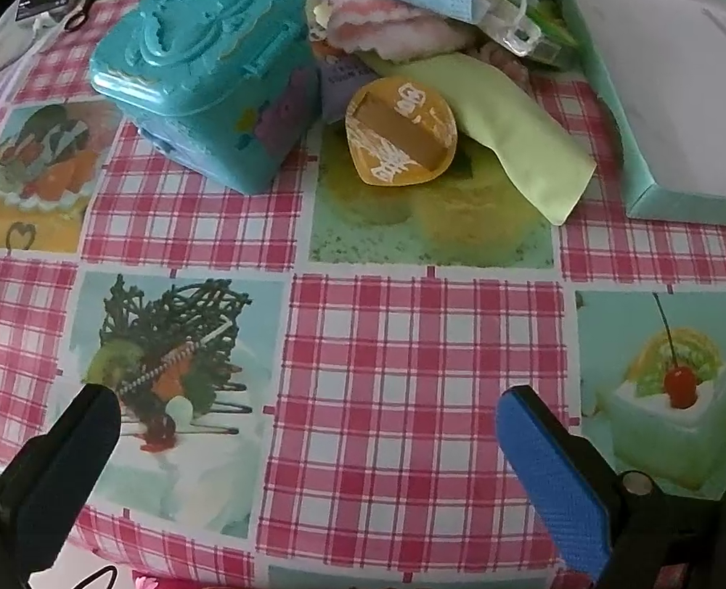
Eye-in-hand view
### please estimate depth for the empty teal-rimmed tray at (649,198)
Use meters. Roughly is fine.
Approximately 0.17 m.

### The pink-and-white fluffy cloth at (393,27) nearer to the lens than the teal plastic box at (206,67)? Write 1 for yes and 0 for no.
0

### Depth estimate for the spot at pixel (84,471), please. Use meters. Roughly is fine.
Approximately 0.08 m.

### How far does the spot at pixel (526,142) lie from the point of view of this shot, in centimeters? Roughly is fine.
Approximately 17 cm.

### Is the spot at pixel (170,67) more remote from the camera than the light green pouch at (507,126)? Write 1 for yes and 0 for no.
0

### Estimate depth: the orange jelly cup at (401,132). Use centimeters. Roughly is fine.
Approximately 18 cm.

